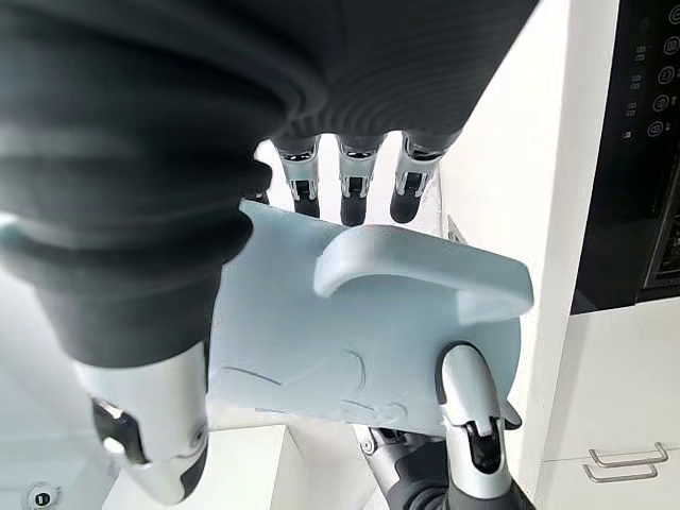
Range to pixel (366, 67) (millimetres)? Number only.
65
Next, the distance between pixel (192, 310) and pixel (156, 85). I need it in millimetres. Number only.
36
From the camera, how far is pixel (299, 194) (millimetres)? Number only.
170
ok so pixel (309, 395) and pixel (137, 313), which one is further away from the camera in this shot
pixel (309, 395)
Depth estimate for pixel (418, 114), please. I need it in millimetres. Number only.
82
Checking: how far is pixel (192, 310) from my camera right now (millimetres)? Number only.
61
